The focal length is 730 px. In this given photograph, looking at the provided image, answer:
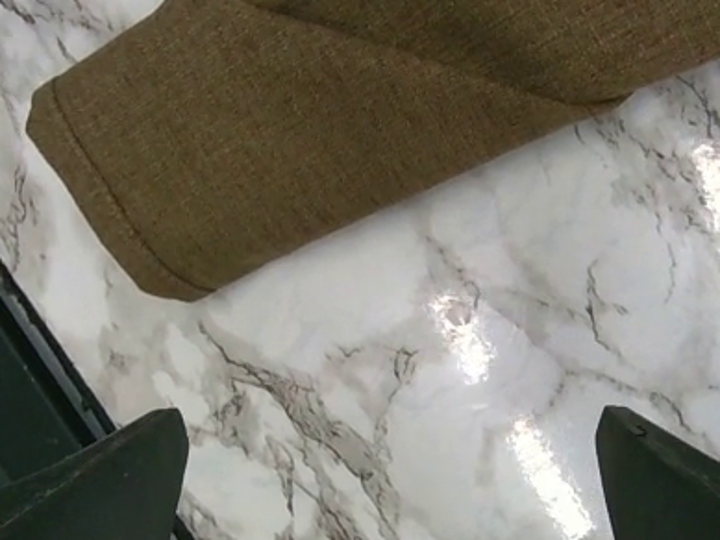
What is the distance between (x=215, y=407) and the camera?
288mm

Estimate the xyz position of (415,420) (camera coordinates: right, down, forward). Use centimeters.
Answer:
(2.1, 5.6, 26.5)

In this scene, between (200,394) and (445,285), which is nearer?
(445,285)

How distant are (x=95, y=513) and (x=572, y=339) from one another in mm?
174

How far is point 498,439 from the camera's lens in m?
0.26

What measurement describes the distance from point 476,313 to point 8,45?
0.641 feet

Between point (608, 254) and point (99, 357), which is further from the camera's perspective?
point (99, 357)

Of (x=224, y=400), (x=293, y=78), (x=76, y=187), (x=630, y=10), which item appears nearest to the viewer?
(x=630, y=10)

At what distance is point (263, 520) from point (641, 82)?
215 mm

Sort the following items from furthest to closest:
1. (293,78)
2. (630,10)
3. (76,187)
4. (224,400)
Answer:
(224,400), (76,187), (293,78), (630,10)

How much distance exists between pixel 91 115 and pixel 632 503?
0.652ft

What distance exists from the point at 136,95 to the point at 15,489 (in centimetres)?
15.6

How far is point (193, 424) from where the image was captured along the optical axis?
293 millimetres

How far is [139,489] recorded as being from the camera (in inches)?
4.96

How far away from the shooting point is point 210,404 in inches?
11.35

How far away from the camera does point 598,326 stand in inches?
9.40

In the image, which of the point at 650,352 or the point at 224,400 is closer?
the point at 650,352

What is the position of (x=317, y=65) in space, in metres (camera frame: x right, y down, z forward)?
(-0.012, -0.058, 0.215)

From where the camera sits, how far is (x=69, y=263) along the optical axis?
29.3cm

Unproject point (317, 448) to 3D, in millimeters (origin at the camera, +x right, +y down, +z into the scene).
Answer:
(-16, 69, 279)

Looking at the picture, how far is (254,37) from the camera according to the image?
0.718ft

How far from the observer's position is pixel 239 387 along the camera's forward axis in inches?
11.14

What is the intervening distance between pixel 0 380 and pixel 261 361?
122 mm
